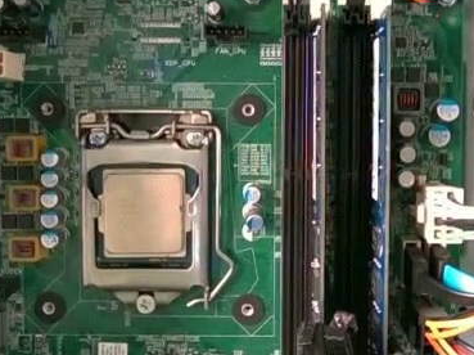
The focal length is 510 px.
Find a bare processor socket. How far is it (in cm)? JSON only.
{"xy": [145, 218], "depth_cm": 18.6}
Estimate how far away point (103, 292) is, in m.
0.192
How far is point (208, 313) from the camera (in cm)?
19.3
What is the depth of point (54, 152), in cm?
18.3
